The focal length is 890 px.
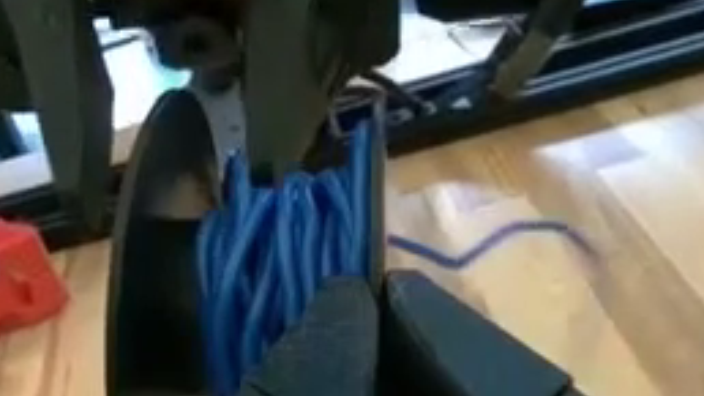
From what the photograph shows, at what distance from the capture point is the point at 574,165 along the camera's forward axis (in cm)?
57.4

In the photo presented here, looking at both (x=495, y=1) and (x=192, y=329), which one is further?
(x=495, y=1)

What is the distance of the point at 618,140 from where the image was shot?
0.587 metres

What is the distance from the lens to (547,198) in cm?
55.2

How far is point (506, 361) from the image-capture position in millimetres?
79

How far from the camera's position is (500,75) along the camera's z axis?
0.619m

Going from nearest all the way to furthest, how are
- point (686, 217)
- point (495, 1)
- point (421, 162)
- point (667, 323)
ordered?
point (495, 1) < point (667, 323) < point (686, 217) < point (421, 162)

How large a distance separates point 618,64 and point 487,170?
0.431 ft

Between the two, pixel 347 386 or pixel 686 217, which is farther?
pixel 686 217

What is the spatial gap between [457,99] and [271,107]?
0.471 metres

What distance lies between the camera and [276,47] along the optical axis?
17.7 cm

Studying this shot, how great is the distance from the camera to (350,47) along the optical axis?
8.31 inches

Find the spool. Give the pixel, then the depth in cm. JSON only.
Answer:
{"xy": [167, 307], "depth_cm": 13.5}

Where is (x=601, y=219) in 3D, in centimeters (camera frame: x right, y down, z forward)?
(14.1, 1.2, 52.2)

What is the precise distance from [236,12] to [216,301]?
0.365ft

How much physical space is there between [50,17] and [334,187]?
0.087m

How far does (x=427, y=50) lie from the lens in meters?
0.773

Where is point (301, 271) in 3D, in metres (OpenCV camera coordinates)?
(-0.008, 0.011, 0.132)
